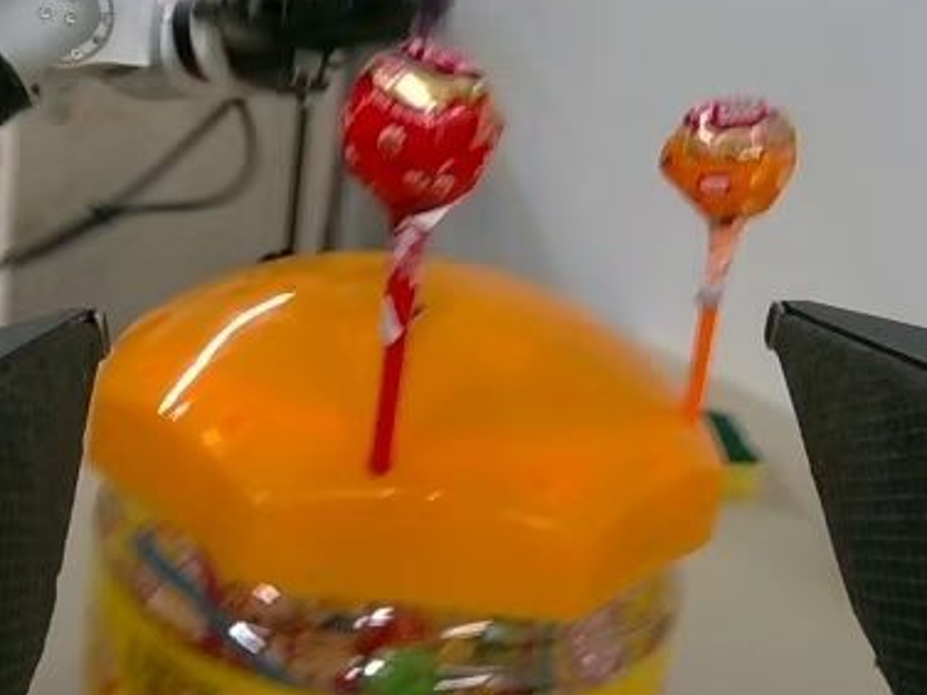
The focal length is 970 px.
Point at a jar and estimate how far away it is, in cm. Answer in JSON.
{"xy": [356, 671], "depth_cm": 17.2}
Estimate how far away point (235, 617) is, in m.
0.178
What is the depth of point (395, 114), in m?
0.153
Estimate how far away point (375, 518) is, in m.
0.166
